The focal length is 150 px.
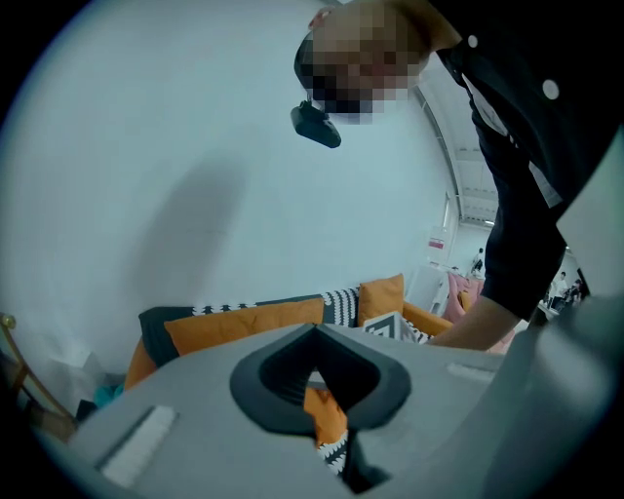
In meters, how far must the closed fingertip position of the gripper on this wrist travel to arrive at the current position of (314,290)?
0.653

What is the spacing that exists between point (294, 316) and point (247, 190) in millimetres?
493

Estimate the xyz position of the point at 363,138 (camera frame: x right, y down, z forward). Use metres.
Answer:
(0.287, -0.649, 0.710)

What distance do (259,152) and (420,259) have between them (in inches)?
70.20

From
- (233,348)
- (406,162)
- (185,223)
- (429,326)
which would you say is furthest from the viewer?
(406,162)

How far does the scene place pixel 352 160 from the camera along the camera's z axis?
707 mm

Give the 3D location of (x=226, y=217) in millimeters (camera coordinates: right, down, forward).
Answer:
(-300, -113, 459)

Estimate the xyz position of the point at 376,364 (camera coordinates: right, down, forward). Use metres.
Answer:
(0.030, 0.055, 0.057)

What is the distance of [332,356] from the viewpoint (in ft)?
0.272

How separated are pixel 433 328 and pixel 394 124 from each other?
1540 mm

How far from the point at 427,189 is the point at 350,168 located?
3.957 ft

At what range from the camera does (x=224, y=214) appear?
45.2 centimetres

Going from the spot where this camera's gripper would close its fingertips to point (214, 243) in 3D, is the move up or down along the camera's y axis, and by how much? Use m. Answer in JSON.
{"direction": "up", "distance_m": 0.079}

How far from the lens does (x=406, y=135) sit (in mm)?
944

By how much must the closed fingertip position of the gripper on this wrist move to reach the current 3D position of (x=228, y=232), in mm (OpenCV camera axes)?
(-307, -117, 364)

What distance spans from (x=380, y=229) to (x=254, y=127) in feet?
2.956

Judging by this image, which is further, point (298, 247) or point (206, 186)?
point (298, 247)

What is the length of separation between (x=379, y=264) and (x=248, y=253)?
2.898ft

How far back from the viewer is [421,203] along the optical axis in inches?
49.29

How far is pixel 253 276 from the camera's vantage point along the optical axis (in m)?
0.562

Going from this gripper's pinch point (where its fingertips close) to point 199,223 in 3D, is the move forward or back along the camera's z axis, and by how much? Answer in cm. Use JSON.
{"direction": "forward", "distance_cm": 30.0}

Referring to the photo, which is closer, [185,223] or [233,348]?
[233,348]

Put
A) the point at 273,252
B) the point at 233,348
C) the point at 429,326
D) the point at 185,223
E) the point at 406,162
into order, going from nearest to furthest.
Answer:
the point at 233,348
the point at 185,223
the point at 273,252
the point at 429,326
the point at 406,162

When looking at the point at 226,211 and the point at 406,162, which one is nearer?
the point at 226,211

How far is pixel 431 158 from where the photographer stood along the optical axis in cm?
129.5

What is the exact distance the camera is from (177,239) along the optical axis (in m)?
0.377

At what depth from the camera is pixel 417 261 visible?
1.422m
